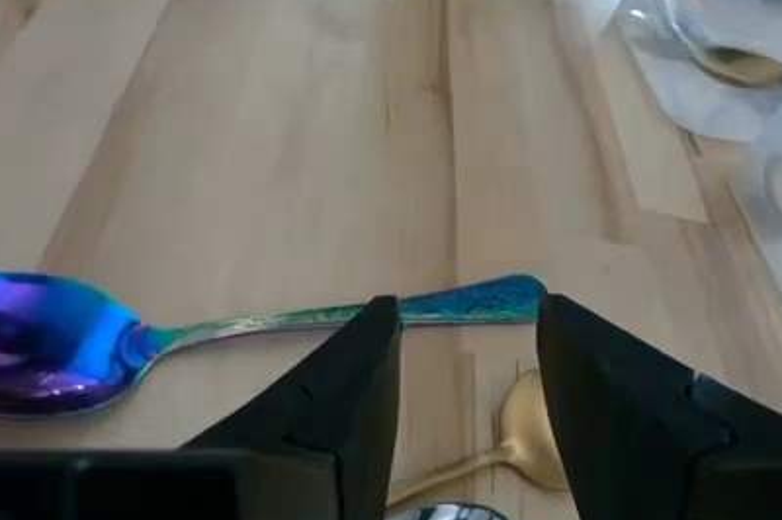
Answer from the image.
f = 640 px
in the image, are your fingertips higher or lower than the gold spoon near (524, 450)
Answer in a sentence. The fingertips are higher in the image.
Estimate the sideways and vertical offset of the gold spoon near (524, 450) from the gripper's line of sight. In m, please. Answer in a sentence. Shift it 0.023 metres right and 0.086 metres down.
